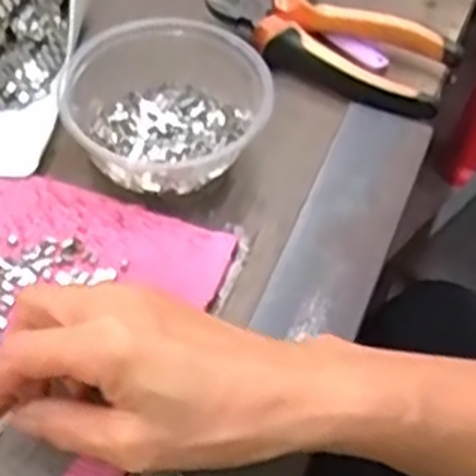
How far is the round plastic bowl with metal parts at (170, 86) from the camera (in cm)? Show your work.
Opposite edges: (56, 101), (274, 101)
Actual span: about 11.7 cm
Span in pixels = 274 - 56 = 218 px
Focal length: about 860 px
Distance = focal length * actual span / span in pixels = 860 * 11.7 / 218 = 46.2 cm
